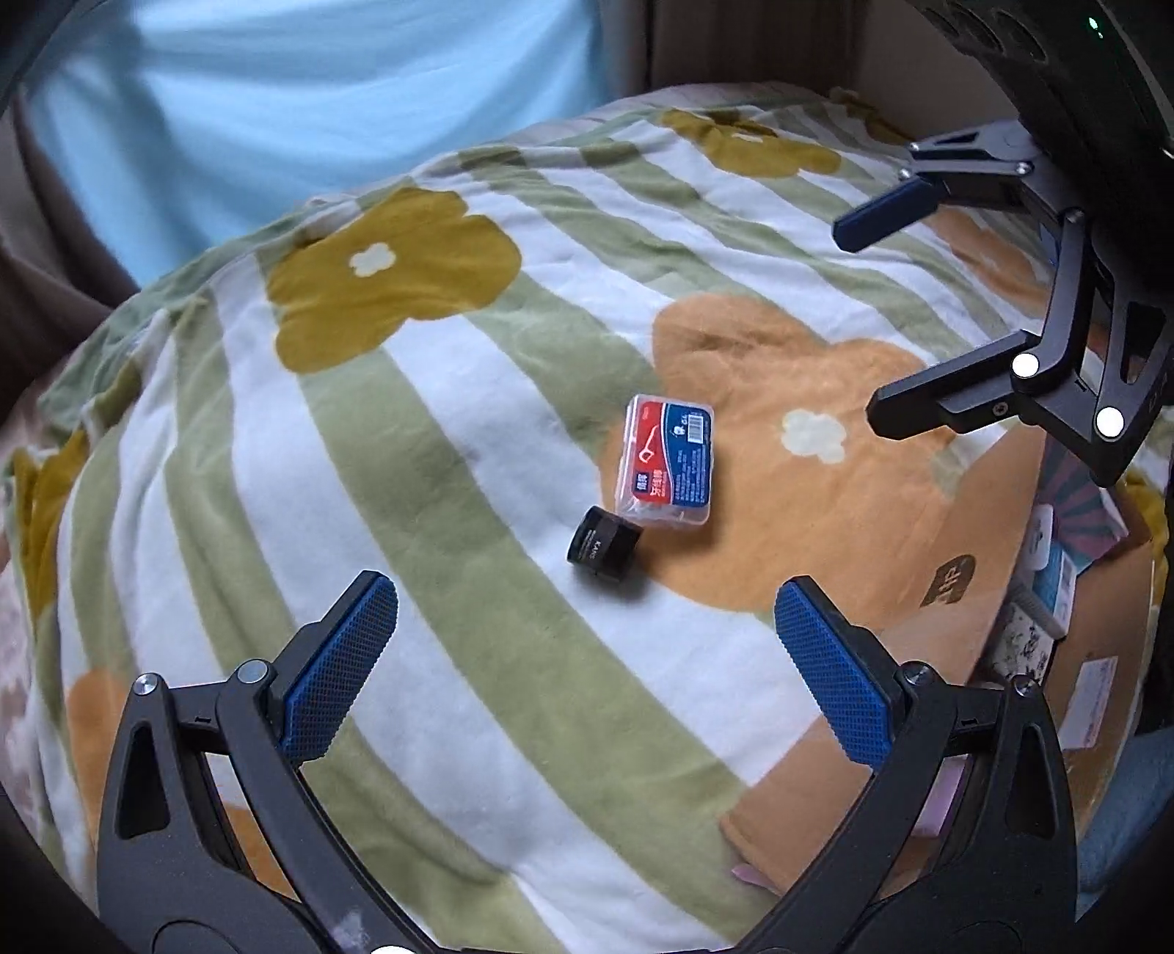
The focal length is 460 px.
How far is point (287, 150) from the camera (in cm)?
54.3
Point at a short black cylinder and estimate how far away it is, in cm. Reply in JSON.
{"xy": [604, 547], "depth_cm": 23.1}
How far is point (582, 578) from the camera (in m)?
0.24
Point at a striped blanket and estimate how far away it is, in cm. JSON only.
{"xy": [441, 456], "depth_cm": 26.4}
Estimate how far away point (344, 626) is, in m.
0.08
